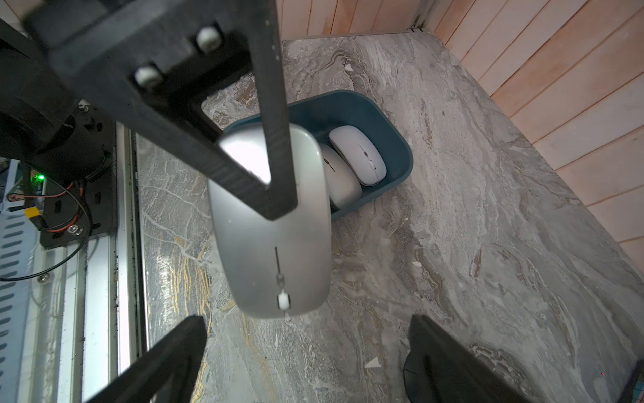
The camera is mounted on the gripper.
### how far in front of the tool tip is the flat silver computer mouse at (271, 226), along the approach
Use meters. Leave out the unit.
0.026

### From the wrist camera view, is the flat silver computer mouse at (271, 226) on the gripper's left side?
Yes.

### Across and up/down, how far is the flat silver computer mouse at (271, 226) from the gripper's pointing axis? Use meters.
left by 0.019, up by 0.029

